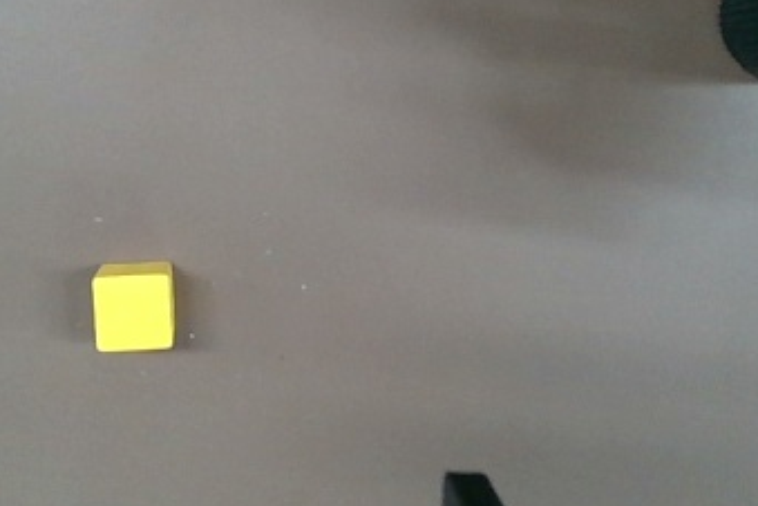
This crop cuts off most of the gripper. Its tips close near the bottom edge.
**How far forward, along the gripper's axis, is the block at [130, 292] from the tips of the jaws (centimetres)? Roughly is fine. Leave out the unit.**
39

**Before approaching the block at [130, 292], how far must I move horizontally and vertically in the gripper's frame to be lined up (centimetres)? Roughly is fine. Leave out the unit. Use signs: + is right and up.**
(-6, -6)

